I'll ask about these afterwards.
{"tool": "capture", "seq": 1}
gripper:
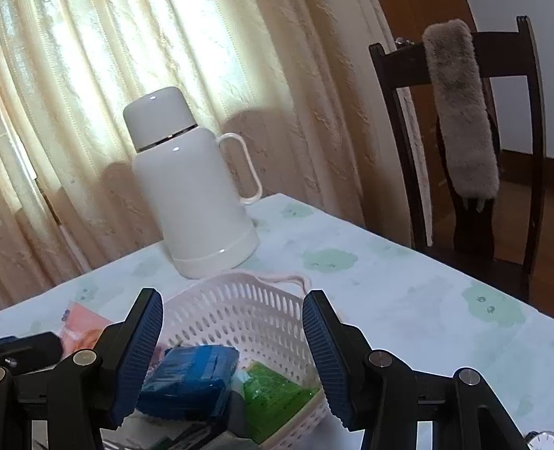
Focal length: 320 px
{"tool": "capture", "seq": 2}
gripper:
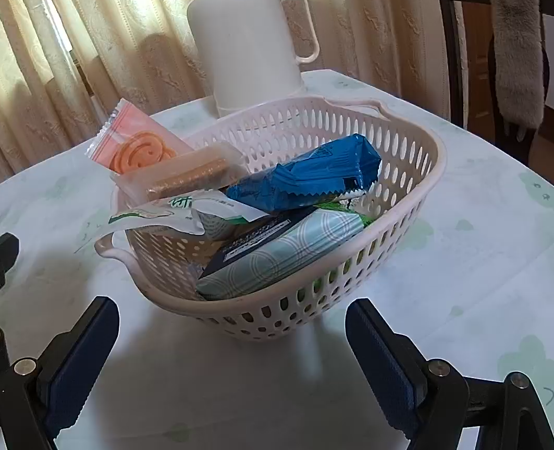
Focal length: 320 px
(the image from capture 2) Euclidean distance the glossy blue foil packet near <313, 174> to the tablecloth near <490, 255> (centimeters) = 13.3
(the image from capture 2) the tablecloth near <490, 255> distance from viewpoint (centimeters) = 16.7
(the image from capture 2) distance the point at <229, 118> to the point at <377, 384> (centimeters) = 20.4
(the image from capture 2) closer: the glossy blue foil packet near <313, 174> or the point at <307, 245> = point at <307, 245>
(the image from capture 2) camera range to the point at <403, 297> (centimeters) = 16.3
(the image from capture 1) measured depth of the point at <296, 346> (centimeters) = 22.1
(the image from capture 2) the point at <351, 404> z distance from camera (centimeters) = 12.7
